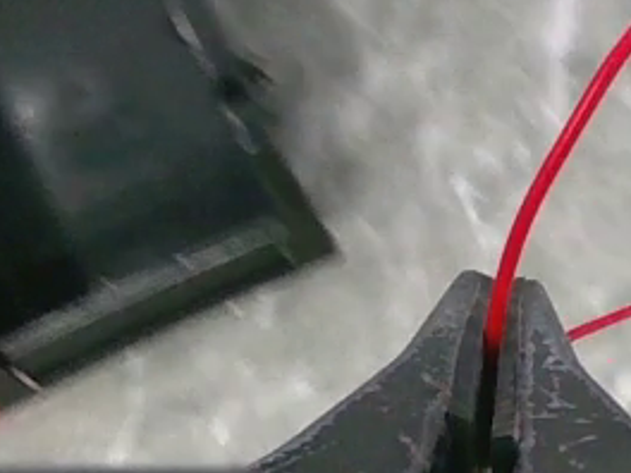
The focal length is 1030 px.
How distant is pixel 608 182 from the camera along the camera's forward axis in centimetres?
36.6

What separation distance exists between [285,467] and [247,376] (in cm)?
30.4

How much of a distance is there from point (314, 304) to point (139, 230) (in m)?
0.066

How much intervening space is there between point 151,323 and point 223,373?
4.2 centimetres

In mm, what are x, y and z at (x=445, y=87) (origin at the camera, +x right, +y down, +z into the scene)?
(48, -54, 372)

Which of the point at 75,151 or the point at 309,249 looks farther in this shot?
the point at 75,151

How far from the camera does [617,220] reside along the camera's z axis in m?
0.366

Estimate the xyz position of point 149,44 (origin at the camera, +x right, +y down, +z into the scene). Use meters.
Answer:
(-0.057, -0.069, 0.385)

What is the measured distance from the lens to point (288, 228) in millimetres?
332

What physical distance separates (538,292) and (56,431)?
0.963 feet

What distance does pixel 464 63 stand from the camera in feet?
1.218

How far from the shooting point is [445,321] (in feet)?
0.393

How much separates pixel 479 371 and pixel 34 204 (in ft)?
1.007

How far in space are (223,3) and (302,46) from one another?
0.032m

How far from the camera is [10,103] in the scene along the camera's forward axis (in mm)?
391

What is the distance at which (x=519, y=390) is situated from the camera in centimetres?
9.7

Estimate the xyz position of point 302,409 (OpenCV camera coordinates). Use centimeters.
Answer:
(-0.3, 6.1, 38.3)

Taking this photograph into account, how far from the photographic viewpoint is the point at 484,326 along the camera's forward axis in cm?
11.9

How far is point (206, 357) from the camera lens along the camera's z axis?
0.386 m
